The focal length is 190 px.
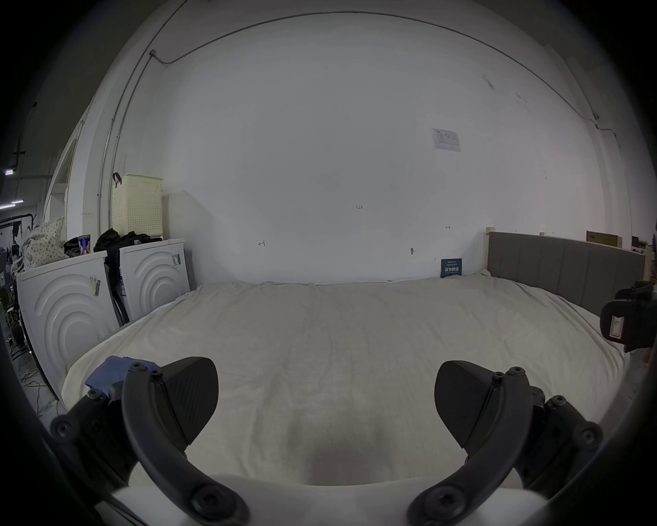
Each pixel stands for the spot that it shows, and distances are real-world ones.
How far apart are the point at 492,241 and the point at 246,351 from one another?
148.8 centimetres

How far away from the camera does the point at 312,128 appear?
1.076m

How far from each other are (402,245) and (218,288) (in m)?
1.175

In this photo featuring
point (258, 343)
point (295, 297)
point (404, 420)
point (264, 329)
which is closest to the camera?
point (404, 420)

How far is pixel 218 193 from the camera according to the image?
1.191 m

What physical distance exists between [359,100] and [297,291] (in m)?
1.320

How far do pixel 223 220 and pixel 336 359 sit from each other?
1.211 metres

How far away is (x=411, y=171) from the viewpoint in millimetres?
1097

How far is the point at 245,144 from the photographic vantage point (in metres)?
1.114

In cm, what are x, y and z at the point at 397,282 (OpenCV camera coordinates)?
(41.0, 11.1, 111.0)

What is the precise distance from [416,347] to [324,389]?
0.280m

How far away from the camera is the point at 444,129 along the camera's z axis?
1015mm

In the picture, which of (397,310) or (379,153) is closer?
(397,310)

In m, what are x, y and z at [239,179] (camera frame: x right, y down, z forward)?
(-0.613, -0.580, 1.165)

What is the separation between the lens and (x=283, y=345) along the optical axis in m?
0.513

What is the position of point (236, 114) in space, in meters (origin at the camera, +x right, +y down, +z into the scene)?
(-0.686, -1.110, 1.064)

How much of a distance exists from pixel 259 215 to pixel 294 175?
0.348 m

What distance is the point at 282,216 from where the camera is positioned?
1.199 meters

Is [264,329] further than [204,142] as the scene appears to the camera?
No

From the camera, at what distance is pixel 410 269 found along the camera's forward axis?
3.958ft

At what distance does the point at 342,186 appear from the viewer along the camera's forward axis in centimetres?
114.3

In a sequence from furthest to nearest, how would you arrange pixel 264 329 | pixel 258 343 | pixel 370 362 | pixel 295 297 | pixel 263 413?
1. pixel 295 297
2. pixel 264 329
3. pixel 258 343
4. pixel 370 362
5. pixel 263 413
